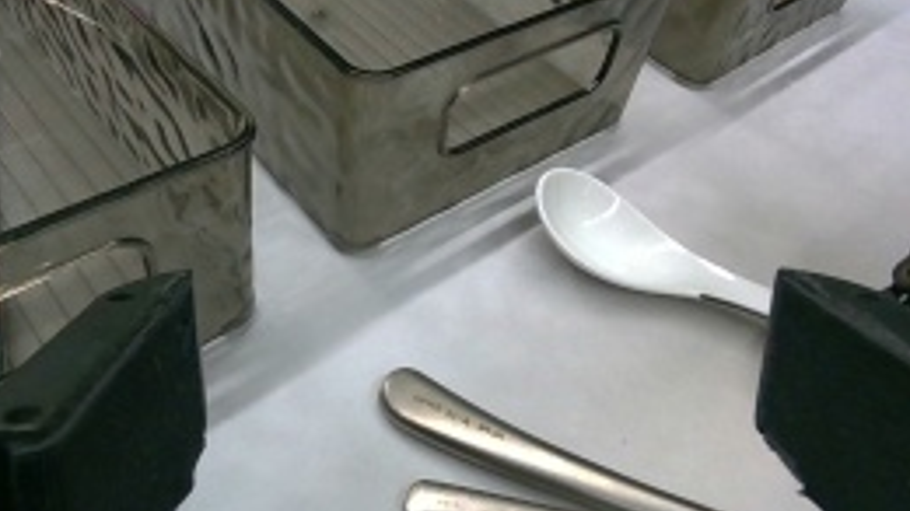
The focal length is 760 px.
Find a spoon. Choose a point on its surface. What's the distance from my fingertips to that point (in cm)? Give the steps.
Where the fingertips would meet: at (488, 310), depth ≈ 11.4 cm
Spoon: at (610, 243), depth ≈ 27.8 cm
Forward = object depth − fingertip depth = 27.8 − 11.4 = 16.4 cm
Right of the fingertips ≈ 5.9 cm
Down from the fingertips ≈ -1.4 cm
Distance = √(forward² + right² + down²) = √(16.4² + 5.9² + (-1.4)²) = 17.5 cm
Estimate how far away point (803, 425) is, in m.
0.087
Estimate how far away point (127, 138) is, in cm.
27.3
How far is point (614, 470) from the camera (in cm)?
21.6
